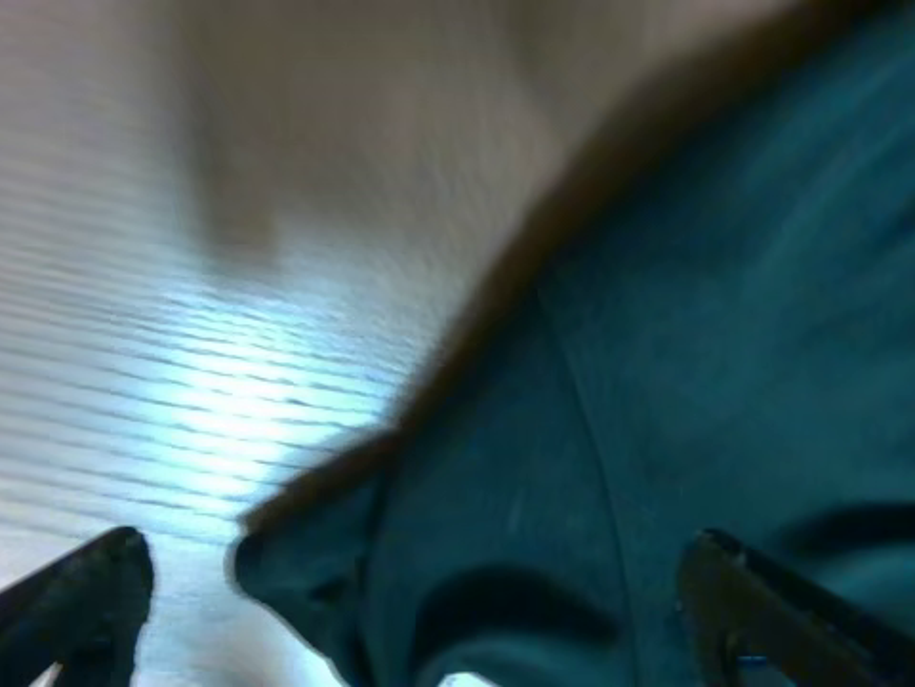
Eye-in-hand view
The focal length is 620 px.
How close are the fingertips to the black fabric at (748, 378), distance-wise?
136 millimetres
